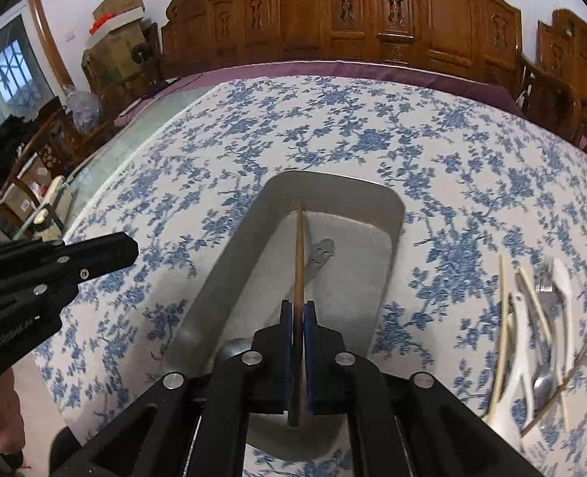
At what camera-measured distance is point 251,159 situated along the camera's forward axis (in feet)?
1.119

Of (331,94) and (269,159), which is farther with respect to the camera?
(331,94)

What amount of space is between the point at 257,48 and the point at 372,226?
1336 mm

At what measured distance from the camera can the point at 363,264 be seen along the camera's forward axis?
215mm

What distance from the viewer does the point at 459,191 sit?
0.811 feet

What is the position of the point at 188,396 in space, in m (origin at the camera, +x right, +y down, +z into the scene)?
(-0.033, 0.048, 0.061)

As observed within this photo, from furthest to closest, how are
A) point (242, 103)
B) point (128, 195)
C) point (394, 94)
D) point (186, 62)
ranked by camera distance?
point (186, 62) → point (242, 103) → point (394, 94) → point (128, 195)

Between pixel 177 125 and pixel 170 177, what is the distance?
21.4 cm

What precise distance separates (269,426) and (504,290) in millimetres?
236

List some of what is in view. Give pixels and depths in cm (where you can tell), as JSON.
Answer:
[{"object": "counter", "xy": [340, 135], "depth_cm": 34.2}, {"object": "wooden chopstick", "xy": [299, 254]}, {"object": "spoon", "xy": [319, 258], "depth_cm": 22.6}, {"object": "metal tray", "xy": [233, 266], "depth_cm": 20.1}]

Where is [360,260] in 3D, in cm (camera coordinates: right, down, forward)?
(5.9, 2.0, 21.8)

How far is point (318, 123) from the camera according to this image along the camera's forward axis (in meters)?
0.373

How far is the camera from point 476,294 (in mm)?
177

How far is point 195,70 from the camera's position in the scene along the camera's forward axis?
1281mm

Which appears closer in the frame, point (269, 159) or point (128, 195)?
point (269, 159)

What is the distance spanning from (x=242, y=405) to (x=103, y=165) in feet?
2.257

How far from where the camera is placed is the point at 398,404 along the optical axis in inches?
2.46

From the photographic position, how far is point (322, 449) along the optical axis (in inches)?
5.24
